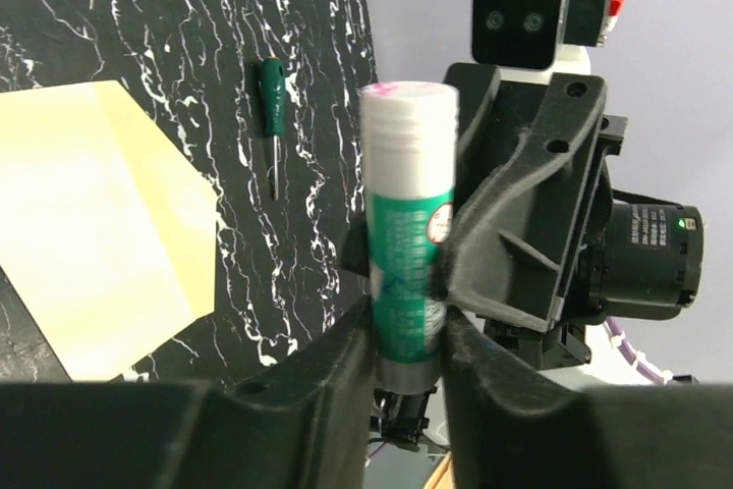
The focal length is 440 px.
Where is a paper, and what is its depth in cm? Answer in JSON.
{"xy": [104, 201], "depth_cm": 35.1}
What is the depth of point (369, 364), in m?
0.116
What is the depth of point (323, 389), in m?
0.071
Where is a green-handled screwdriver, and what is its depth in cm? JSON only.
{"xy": [272, 87], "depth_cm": 49.9}
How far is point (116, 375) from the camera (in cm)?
35.8
